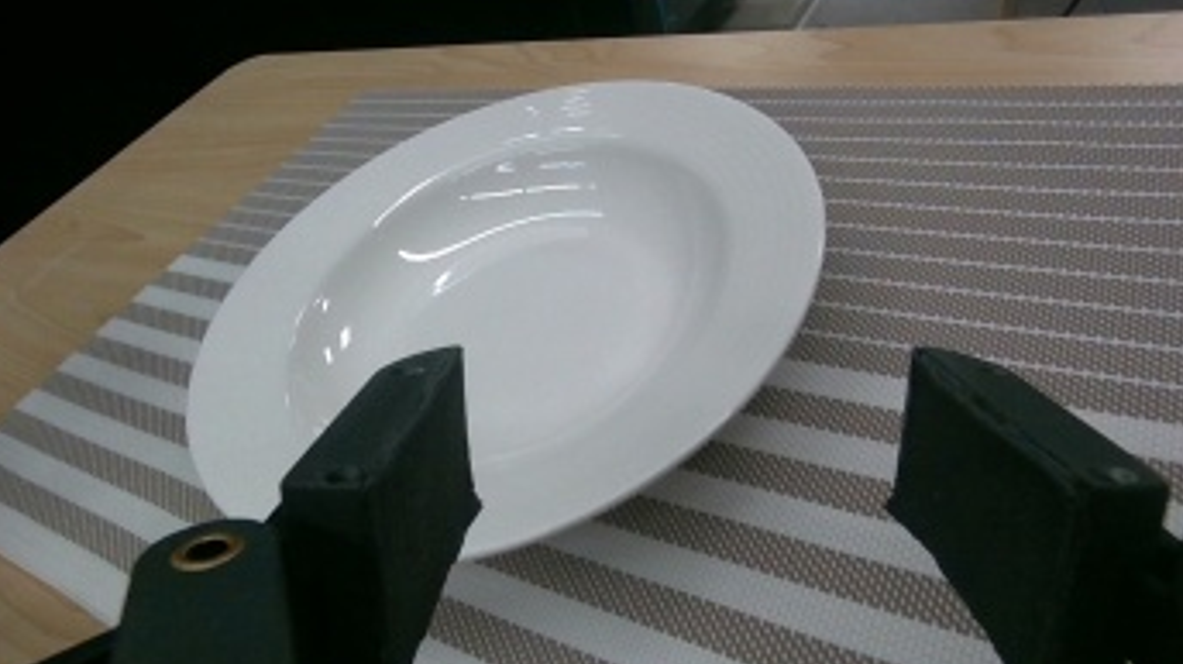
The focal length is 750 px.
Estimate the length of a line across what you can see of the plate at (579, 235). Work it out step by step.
Actual size ≈ 20.0 cm
Edges: (201, 477), (810, 172)
Size in pixels = √((810 - 201)² + (477 - 172)²) = 681 px
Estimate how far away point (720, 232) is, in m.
0.235
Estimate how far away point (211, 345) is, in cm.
25.5
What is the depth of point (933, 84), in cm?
30.5
